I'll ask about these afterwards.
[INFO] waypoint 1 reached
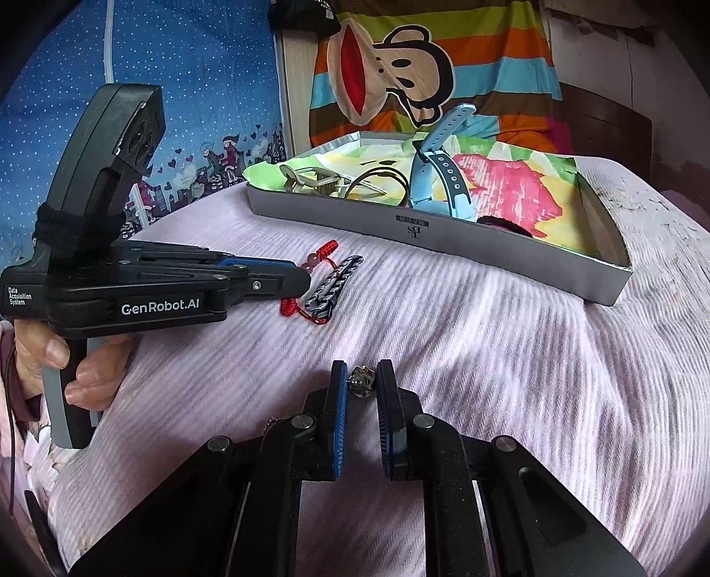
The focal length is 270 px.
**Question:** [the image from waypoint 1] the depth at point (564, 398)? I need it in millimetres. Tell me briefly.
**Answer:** Approximately 87 millimetres.

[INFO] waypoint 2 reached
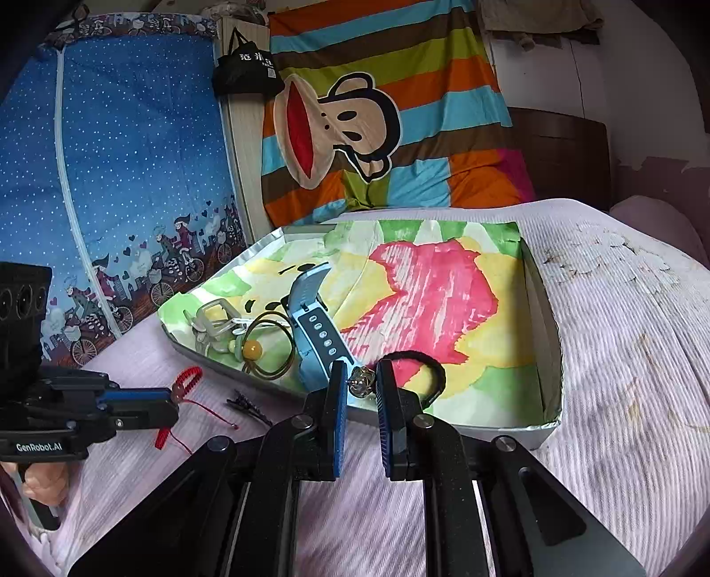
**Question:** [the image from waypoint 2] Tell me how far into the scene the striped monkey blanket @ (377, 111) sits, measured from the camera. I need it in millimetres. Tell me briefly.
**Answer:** Estimated at 1183 millimetres.

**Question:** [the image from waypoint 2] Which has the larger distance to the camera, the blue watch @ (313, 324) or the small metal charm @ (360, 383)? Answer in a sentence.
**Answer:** That's the blue watch.

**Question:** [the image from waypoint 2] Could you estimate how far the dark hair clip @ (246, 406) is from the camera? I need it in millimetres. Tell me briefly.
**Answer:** About 180 millimetres from the camera.

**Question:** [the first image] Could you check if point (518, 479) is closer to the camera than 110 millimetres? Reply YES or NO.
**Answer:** YES.

